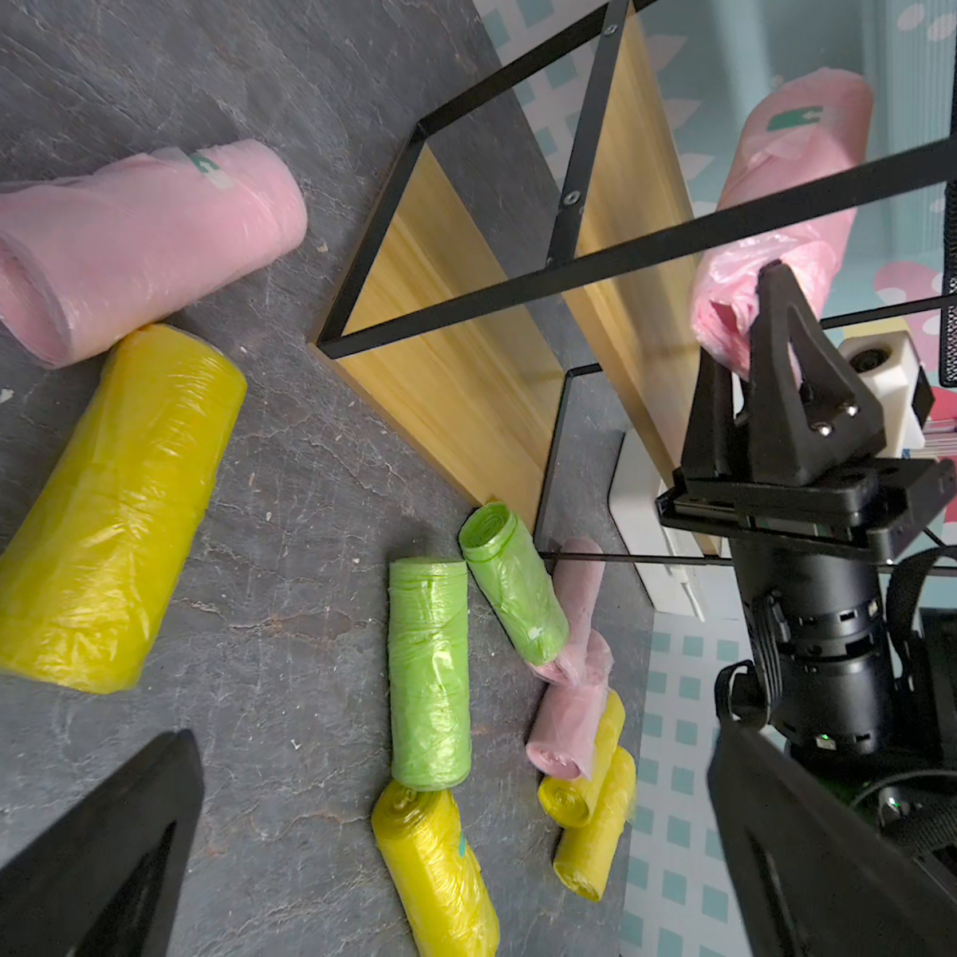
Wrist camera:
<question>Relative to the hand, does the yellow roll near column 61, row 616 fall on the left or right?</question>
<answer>left</answer>
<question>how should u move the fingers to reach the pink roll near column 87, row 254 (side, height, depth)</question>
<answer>left 12.9 cm, up 6.5 cm, forward 14.0 cm</answer>
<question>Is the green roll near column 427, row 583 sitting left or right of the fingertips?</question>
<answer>left</answer>
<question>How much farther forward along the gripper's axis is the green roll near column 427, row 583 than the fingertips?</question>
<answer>21.1 cm</answer>
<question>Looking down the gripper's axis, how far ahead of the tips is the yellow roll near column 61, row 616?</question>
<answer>7.8 cm</answer>
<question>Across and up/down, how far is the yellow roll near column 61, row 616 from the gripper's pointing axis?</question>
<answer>left 13.2 cm, down 3.7 cm</answer>
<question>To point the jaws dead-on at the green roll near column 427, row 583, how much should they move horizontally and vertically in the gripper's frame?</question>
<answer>left 1.2 cm, down 13.0 cm</answer>
